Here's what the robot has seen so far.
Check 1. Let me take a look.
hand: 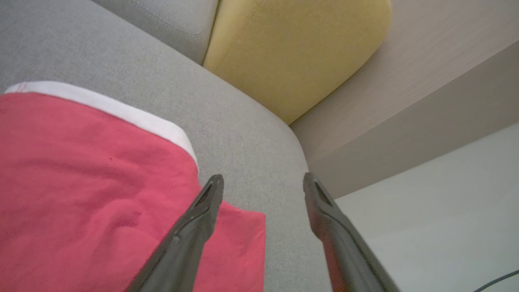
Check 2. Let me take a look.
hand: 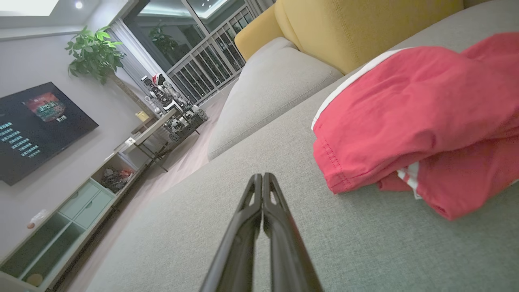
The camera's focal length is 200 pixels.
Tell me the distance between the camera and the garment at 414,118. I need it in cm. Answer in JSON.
{"answer_cm": 14}

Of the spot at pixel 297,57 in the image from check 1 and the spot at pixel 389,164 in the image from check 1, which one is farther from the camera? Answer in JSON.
{"answer": "spot at pixel 389,164 in the image from check 1"}

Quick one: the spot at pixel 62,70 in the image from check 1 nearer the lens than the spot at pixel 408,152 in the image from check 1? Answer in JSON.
{"answer": true}

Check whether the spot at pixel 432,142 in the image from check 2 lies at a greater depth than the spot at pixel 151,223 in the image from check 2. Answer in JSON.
{"answer": false}

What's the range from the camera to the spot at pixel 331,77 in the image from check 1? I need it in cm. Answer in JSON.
{"answer_cm": 48}

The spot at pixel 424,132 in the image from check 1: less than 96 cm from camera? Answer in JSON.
{"answer": true}

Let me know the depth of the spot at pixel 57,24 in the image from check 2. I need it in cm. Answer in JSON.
{"answer_cm": 269}

